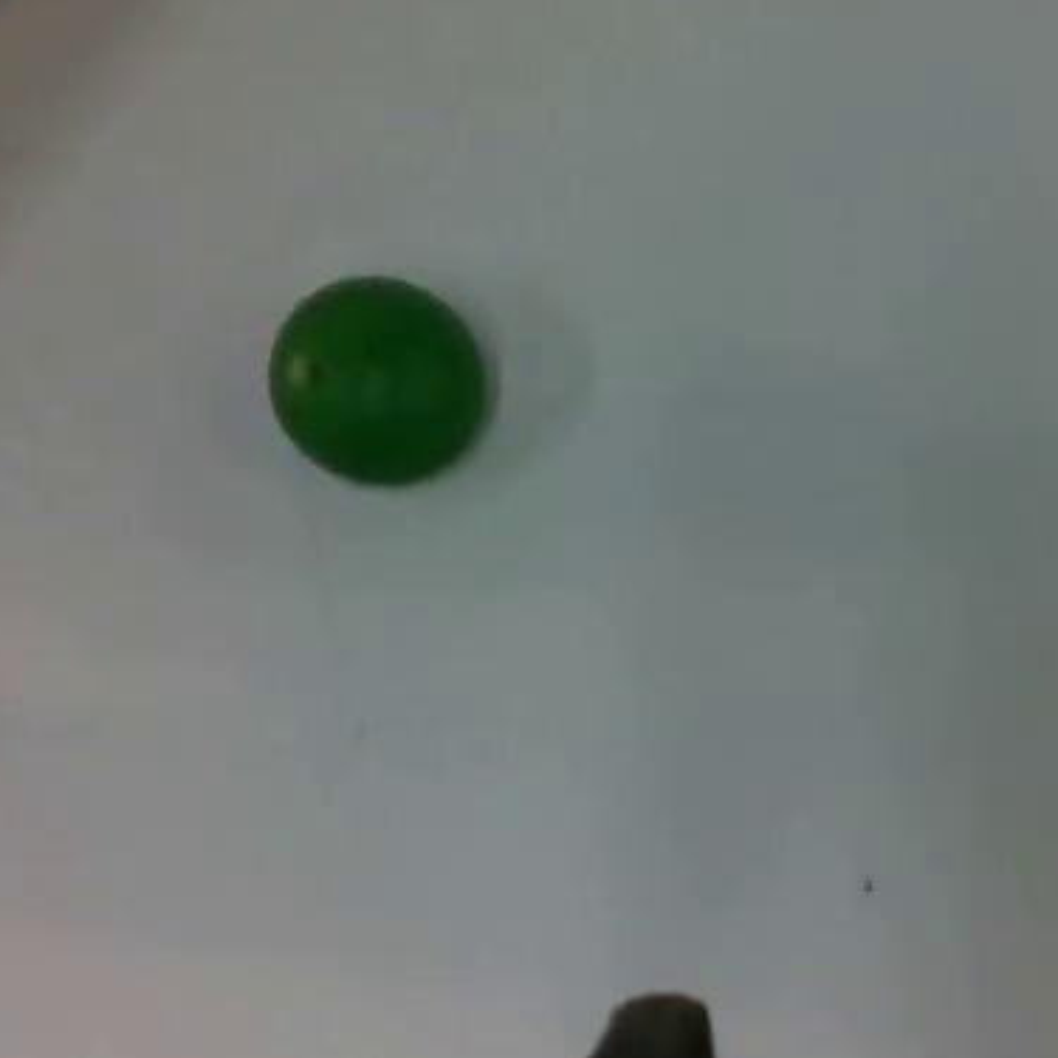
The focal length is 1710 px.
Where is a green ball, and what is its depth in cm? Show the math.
Location: (382, 379)
Endpoints: (269, 382), (492, 382)
Apparent size = 492 - 269 = 223 px
Physical size ≈ 4.5 cm
Distance from the camera = focal length · physical size / apparent size = 1710 · 4.5 / 223 = 34.5 cm
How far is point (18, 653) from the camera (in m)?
0.38
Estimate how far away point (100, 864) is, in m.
0.37
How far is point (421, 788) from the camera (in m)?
0.37
